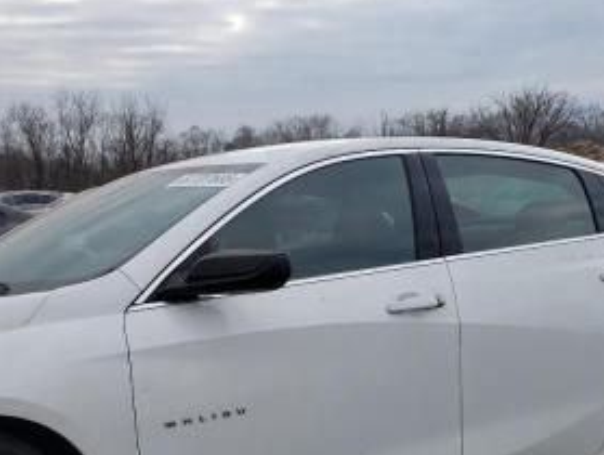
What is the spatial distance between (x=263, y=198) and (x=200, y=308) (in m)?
0.54

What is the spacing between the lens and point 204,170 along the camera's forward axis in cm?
401

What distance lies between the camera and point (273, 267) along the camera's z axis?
10.7 feet

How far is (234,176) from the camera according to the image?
377 centimetres

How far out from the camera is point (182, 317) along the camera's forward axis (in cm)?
325

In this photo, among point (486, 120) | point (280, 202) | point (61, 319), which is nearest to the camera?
point (61, 319)

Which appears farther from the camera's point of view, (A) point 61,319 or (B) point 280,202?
(B) point 280,202

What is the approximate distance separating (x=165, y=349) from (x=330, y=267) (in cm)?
75

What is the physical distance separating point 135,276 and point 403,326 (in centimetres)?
97

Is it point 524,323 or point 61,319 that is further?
point 524,323

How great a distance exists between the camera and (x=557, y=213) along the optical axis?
14.5 ft

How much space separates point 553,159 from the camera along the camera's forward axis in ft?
15.0

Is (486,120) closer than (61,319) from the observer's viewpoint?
No

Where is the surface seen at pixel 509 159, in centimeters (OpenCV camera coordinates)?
(82, -26, 441)

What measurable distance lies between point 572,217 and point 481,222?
1.67 feet

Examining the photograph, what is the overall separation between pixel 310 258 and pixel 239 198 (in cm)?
32

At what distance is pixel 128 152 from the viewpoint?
56.7 m

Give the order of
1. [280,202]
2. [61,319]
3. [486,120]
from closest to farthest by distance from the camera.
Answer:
1. [61,319]
2. [280,202]
3. [486,120]

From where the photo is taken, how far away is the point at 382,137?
13.9 ft

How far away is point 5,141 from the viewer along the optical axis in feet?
203

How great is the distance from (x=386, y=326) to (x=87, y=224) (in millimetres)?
1162

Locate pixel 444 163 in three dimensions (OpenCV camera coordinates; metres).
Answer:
(0.53, -0.24, 4.17)

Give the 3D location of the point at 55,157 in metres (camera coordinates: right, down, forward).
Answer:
(-14.19, -4.09, 60.47)
